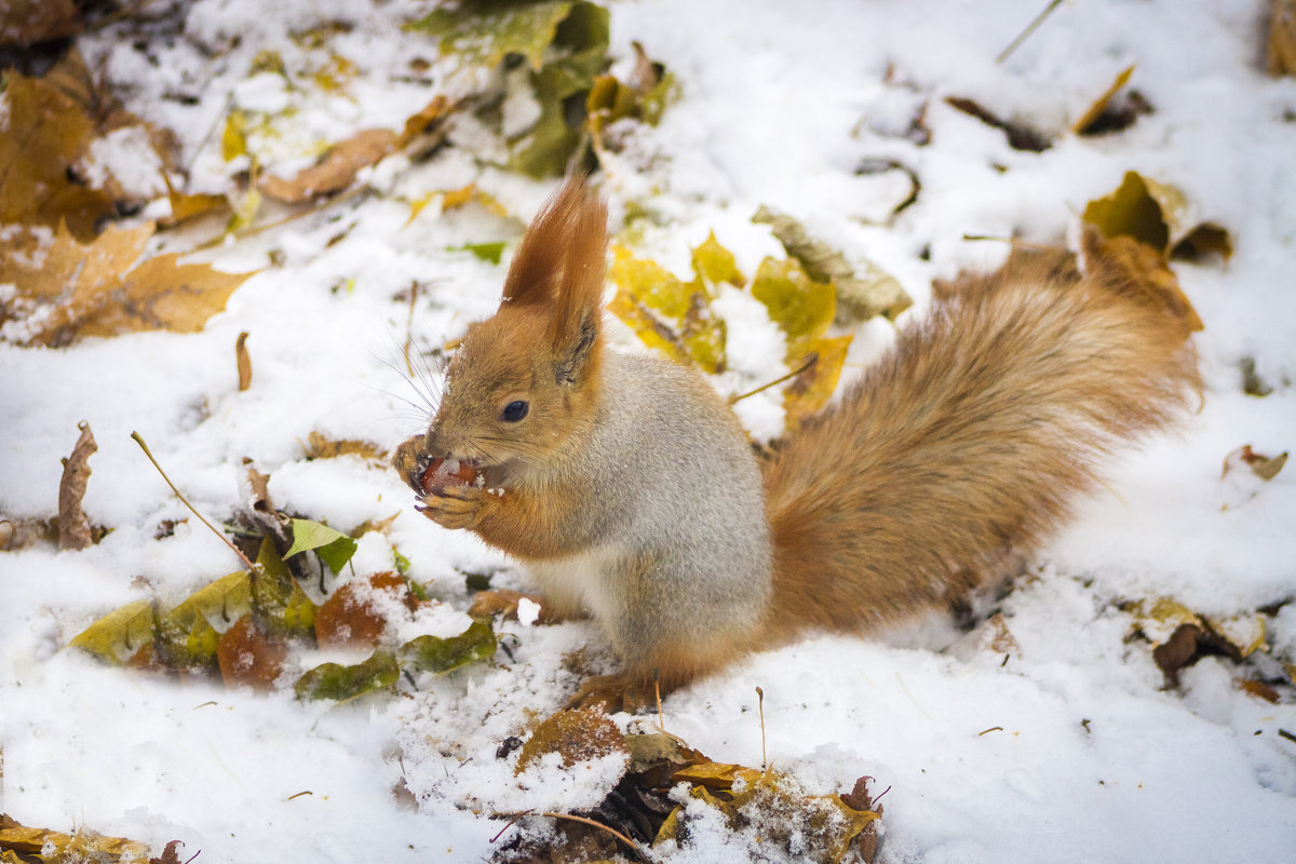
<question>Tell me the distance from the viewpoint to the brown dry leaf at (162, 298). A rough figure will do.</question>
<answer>43 cm</answer>
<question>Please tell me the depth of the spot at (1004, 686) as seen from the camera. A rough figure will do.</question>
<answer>35 cm</answer>
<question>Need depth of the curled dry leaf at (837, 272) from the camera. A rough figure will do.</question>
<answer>45 cm</answer>
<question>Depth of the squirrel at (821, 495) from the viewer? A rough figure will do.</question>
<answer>38 cm</answer>
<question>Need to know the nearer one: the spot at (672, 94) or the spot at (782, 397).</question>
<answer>the spot at (782, 397)</answer>
